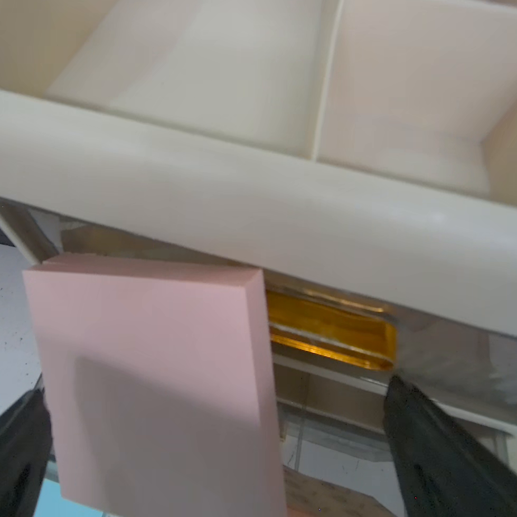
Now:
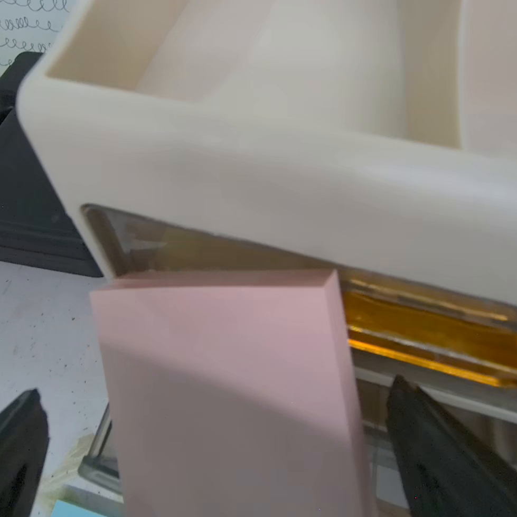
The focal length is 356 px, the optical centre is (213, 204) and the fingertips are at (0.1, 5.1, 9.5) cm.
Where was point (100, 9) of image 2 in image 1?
[2, 10]
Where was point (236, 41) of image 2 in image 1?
[167, 30]
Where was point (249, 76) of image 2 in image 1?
[176, 64]
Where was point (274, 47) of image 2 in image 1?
[205, 39]
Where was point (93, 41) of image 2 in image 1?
out of view
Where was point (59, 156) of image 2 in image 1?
out of view
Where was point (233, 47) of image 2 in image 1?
[164, 36]
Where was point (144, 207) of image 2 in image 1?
[46, 201]
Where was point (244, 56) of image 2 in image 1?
[175, 44]
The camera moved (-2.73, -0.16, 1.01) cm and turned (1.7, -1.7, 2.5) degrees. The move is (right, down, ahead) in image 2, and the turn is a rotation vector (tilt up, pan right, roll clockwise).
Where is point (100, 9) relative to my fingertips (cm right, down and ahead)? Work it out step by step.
Match in image 1: (2, 10)
Lens distortion: small
With the camera's turn undone = (2, 10) rotated by (-1.7, 1.7, -2.5) degrees = (11, 35)
Parallax in x = 11 - 100 = -89 px
Pixels from centre = 11 - 213 = -202 px
Depth = (focal length * move right - pixels from centre * move ahead) / parallax = (356 * (-2.73) - (-202) * 1.01) / (-89) = (-971.88 - (-204.02)) / (-89) = -767.86 / (-89) = 8.6 cm
Right of the camera ~ -2.8 cm
Down from the camera ~ -4.4 cm
Offset = (right, down, depth) - fingertips = (-2.8, -4.4, 8.6) - (0.1, 5.1, 9.5) = (-2.9, -9.5, -0.9) cm
Between the fingers? no
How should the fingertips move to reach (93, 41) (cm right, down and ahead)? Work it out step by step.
Match in image 1: out of view, so can't triangulate
Estimated depth ~ 8.7 cm
Right of the camera ~ -3.0 cm
Down from the camera ~ -3.7 cm
Offset = (right, down, depth) - fingertips = (-3.0, -3.7, 8.7) - (0.1, 5.1, 9.5) = (-3.1, -8.8, -0.8) cm
Between the fingers? no
